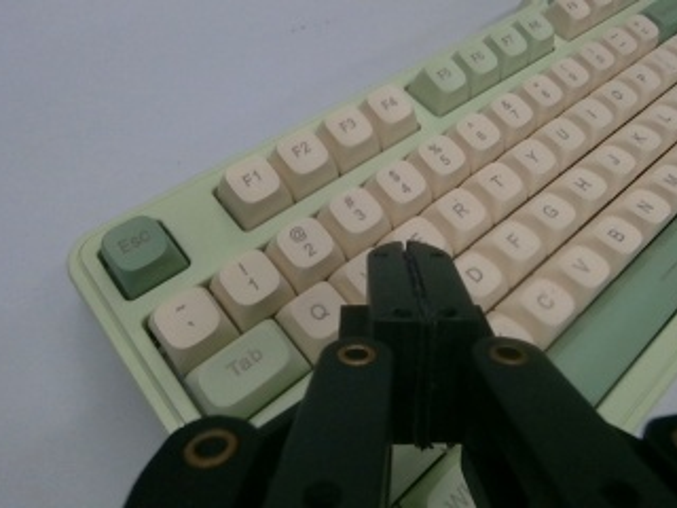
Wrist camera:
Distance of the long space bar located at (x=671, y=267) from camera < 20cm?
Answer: Yep.
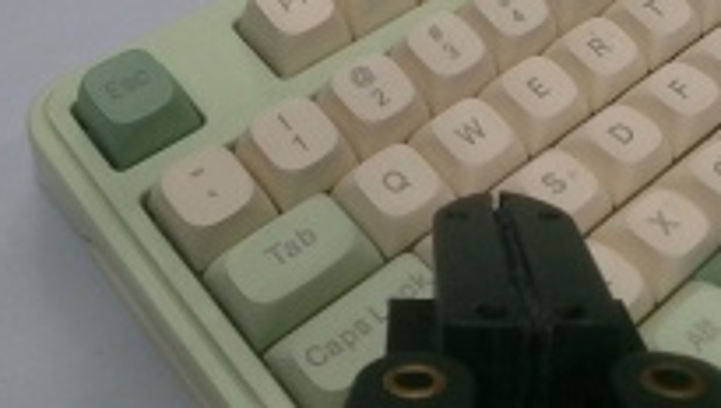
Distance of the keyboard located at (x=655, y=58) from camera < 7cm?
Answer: Nope.
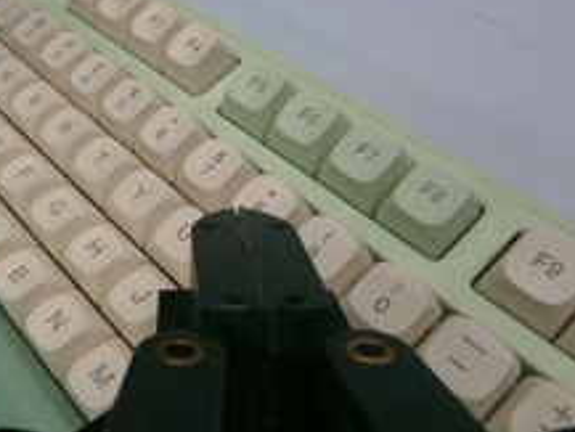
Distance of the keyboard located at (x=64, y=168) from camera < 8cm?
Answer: Nope.
